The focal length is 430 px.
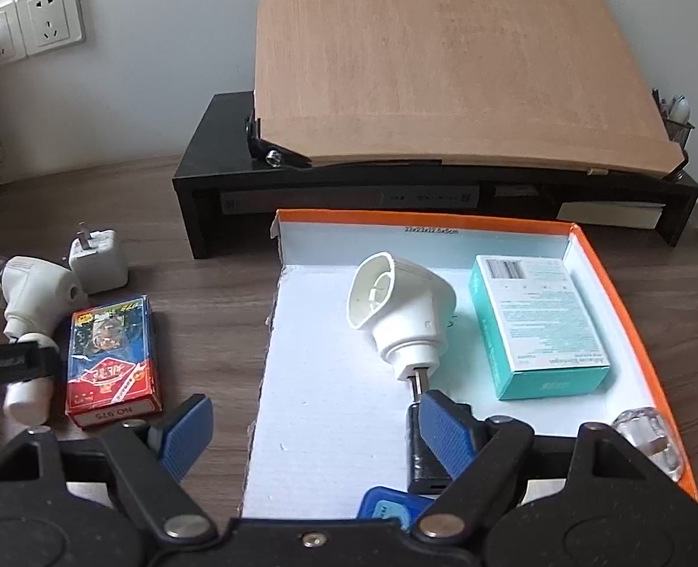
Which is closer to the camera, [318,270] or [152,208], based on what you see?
[318,270]

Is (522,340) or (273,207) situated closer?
(522,340)

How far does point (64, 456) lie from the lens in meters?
0.073

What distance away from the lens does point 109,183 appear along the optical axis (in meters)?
0.437

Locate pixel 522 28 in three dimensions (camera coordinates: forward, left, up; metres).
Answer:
(0.335, -0.166, 0.237)

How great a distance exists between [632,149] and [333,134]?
9.94 inches

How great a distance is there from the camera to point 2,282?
0.245m

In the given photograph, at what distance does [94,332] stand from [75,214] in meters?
0.208

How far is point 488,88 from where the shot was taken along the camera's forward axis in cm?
31.5

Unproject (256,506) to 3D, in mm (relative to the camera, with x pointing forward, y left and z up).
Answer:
(196, 45, -112)

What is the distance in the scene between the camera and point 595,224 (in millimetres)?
388

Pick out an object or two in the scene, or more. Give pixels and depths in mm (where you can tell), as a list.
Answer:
- white vaporizer (399, 318): 235 mm
- teal box (540, 324): 247 mm
- orange-rimmed white tray (450, 382)
- wooden board (446, 55): 319 mm
- black monitor riser (429, 176): 304 mm

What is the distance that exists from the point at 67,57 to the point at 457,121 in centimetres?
43.9

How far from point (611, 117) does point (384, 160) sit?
0.746 ft

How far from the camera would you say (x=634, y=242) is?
0.372 metres

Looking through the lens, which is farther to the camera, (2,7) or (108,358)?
(2,7)

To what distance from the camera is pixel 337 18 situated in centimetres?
32.2

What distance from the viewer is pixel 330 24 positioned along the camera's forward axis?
0.319 m
